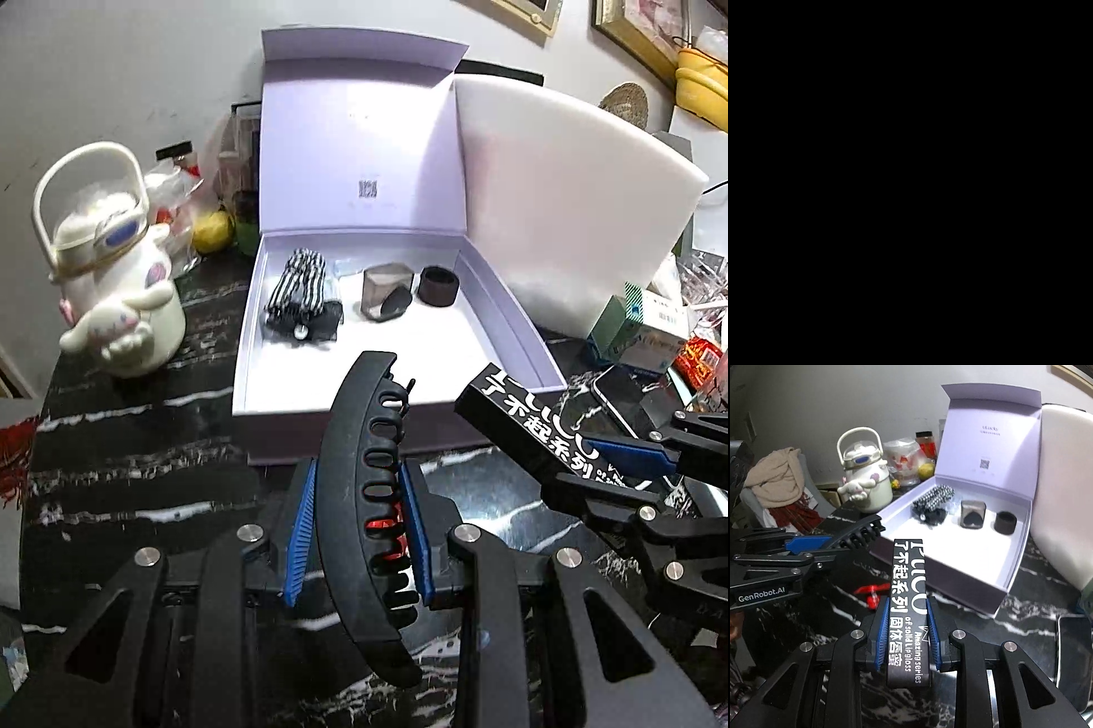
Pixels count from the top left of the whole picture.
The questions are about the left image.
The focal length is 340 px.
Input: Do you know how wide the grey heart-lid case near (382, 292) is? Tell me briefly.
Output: About 46 millimeters.
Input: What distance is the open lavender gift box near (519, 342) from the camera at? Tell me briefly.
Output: Estimated at 266 millimeters.
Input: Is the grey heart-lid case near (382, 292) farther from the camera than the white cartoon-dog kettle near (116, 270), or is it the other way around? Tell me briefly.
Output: It would be the grey heart-lid case.
